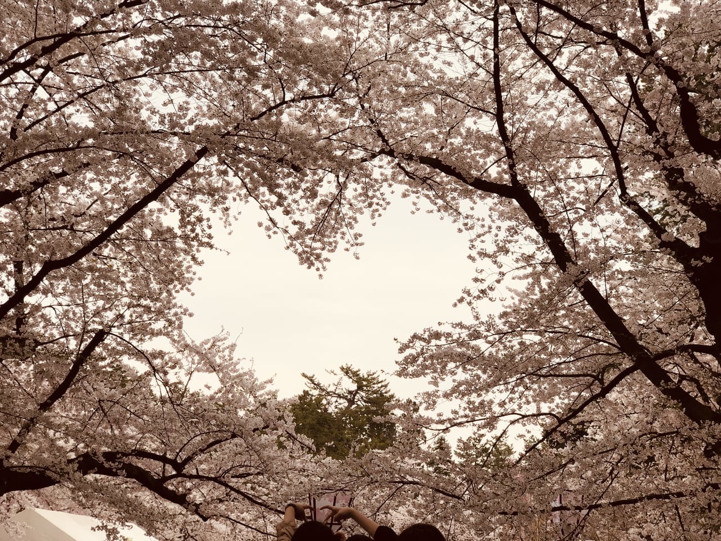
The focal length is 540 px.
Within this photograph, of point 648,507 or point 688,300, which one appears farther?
point 688,300

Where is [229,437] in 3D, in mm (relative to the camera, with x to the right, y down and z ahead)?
(-1627, 2068, 6691)

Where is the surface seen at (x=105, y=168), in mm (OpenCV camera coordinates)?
(-2511, -1002, 5305)

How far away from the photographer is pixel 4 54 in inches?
168

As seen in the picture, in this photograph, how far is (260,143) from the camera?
16.8ft

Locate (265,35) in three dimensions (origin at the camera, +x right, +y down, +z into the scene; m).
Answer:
(-0.79, -1.94, 4.43)

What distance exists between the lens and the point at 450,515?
234 inches

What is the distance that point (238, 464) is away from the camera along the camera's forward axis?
7.17 metres

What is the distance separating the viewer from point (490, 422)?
5945 mm

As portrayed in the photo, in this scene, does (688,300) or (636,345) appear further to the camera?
(688,300)

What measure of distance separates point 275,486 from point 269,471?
0.27 metres

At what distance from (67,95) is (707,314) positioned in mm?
6968

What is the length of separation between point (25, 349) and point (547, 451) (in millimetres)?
5830

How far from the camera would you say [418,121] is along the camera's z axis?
7.23 m

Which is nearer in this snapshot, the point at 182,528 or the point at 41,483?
the point at 41,483

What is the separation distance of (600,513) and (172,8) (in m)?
6.70

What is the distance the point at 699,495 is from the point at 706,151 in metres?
3.30

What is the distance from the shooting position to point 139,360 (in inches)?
280

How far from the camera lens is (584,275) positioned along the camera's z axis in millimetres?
5168

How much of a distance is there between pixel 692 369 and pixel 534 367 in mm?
2797

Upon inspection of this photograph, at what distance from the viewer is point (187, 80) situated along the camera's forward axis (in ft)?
15.8
